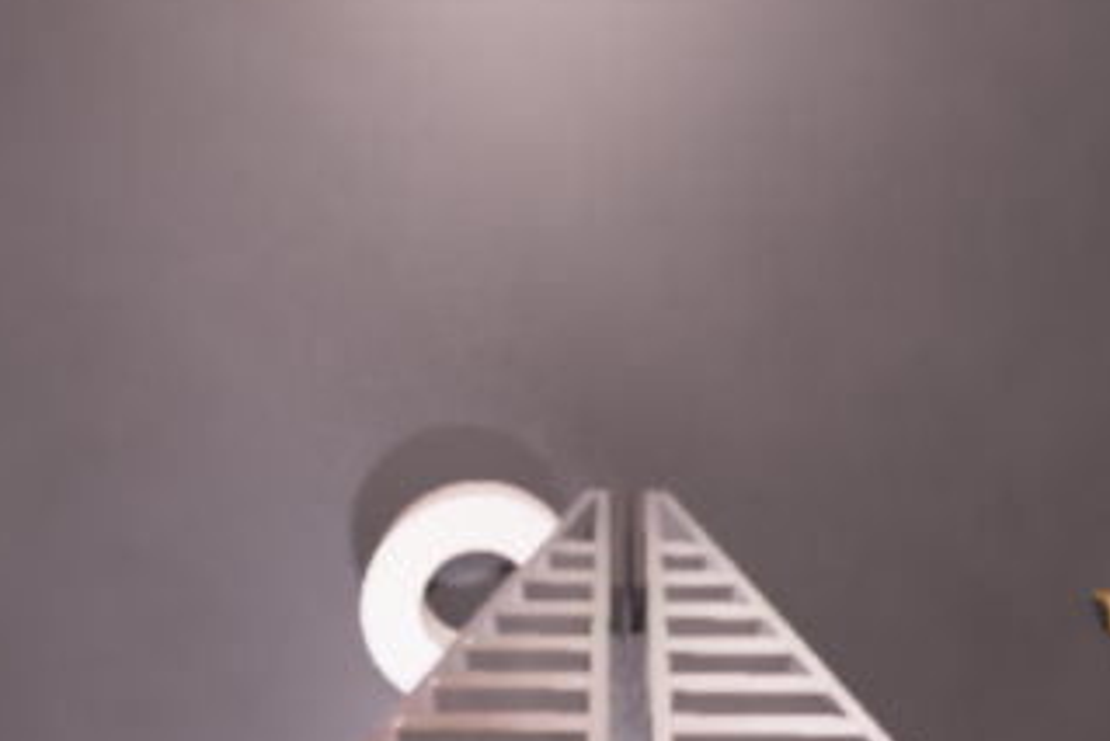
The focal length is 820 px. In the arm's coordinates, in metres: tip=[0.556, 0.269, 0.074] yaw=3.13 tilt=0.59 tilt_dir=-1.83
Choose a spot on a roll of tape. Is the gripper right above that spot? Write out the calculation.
Roll of tape: pixel (422, 547)
Going straight down, the gripper lands at: (559, 430)
Offset right in the picture ≈ -0.038 m
Offset up in the picture ≈ -0.029 m
Picture right, in the arm's axes = (cos(yaw), sin(yaw)) = (cos(3.13), sin(3.13)) = (-1.000, 0.012)
Picture up, in the arm's axes = (-sin(yaw), cos(yaw)) = (-0.012, -1.000)
Move = offset right × picture right + offset up × picture up = -0.038 × (-1.000, 0.012) + (-0.029) × (-0.012, -1.000) = (0.038, 0.029) m
Target = tip + move = (0.556, 0.269) + (0.038, 0.029) = (0.594, 0.298) m
Distance to move = √(0.038² + 0.029²) = 0.048 m
Lined up (within 0.02 m)? 0.048 ≥ 0.02, so no
